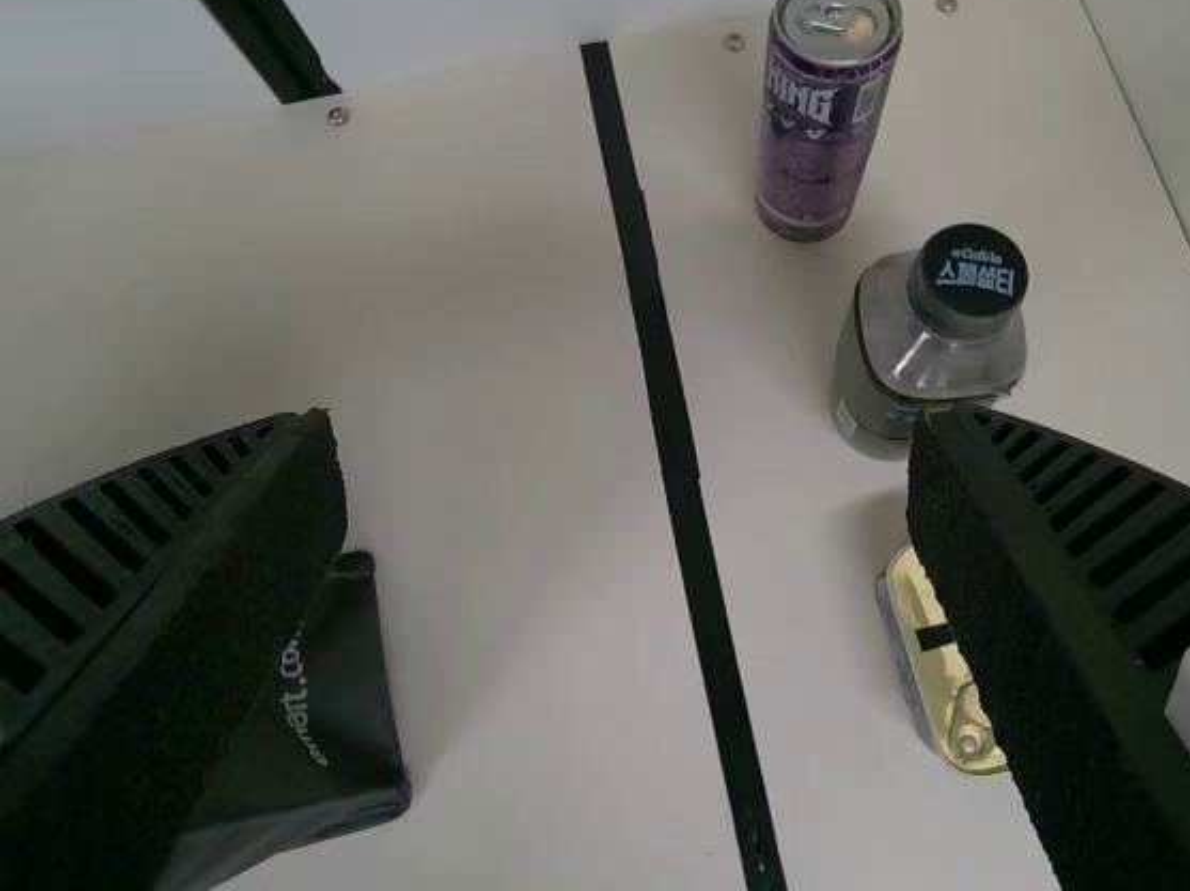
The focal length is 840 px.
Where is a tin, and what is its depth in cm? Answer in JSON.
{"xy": [943, 669], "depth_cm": 36.5}
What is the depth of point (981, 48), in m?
0.528
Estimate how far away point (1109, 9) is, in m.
0.511
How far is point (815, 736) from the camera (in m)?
0.401
